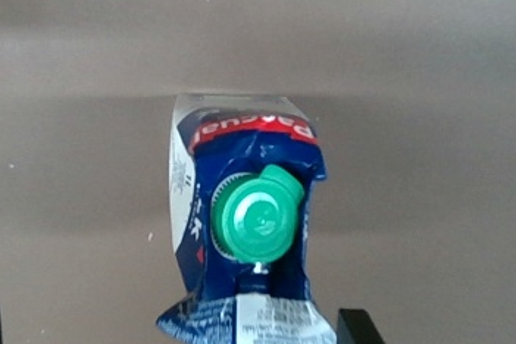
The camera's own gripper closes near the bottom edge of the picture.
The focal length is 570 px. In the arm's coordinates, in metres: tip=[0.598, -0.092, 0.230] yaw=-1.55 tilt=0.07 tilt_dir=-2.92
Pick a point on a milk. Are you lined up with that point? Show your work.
Milk: at (246, 222)
Spot straight below the gripper: (176, 251)
Error right in the picture ≈ 0.025 m
Error up in the picture ≈ 0.023 m
Picture right, in the arm's axes = (cos(yaw), sin(yaw)) = (cos(-1.55), sin(-1.55)) = (0.021, -1.000)
Picture up, in the arm's axes = (-sin(yaw), cos(yaw)) = (1.000, 0.021)
Move = error right × picture right + error up × picture up = 0.025 × (0.021, -1.000) + 0.023 × (1.000, 0.021) = (0.024, -0.025) m
Target = tip + move = (0.598, -0.092) + (0.024, -0.025) = (0.622, -0.117) m
Distance to move = √(0.024² + (-0.025)²) = 0.035 m
Lined up (within 0.02 m)? 0.035 ≥ 0.02, so no
